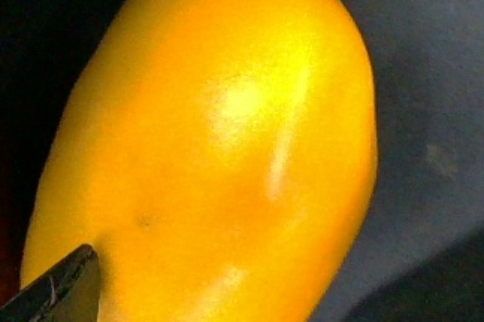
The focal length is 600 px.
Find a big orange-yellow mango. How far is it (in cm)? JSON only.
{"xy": [212, 161], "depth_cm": 9.7}
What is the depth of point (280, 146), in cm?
9.7
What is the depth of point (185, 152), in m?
0.097
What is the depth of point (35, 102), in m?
0.142
